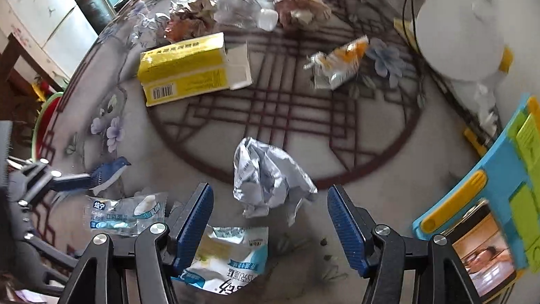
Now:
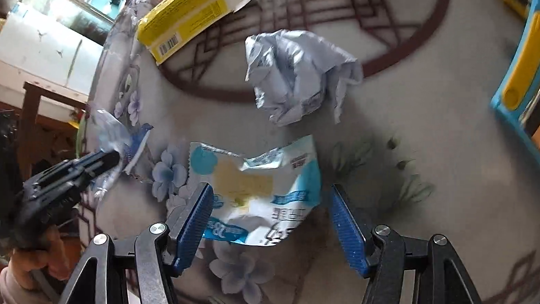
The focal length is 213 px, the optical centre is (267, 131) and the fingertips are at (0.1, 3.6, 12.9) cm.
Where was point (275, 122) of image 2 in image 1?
[246, 216]
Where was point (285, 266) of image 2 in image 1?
out of view
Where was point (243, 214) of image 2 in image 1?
[204, 267]
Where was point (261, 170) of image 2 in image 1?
[225, 241]
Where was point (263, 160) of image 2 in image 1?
[227, 232]
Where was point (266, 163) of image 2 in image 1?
[229, 236]
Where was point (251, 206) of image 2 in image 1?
[211, 263]
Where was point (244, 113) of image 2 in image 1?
[217, 189]
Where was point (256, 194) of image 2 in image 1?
[217, 255]
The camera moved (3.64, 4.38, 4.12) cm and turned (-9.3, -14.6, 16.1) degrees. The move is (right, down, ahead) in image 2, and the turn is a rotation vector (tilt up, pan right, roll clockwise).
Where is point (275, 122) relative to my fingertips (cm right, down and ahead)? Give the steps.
Same point in image 1: (246, 216)
Lens distortion: too large to triangulate
Depth by eye ≈ 13.2 cm
Right of the camera = (x − centre x) × depth / focal length = (275 − 267) × 13.2 / 213 = 0.5 cm
Down from the camera = (y − centre y) × depth / focal length = (122 − 131) × 13.2 / 213 = -0.6 cm
Offset = (right, down, depth) − fingertips = (0.5, -0.6, 13.2) − (0.1, 3.6, 12.9) = (0.4, -4.2, 0.3) cm
Between the fingers? no
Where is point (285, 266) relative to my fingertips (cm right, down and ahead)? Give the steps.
Same point in image 1: out of view, so can't triangulate
Depth by eye ≈ 13.7 cm
Right of the camera ≈ 1.4 cm
Down from the camera ≈ 10.2 cm
Offset = (right, down, depth) − fingertips = (1.4, 10.2, 13.7) − (0.1, 3.6, 12.9) = (1.3, 6.6, 0.8) cm
Between the fingers? no
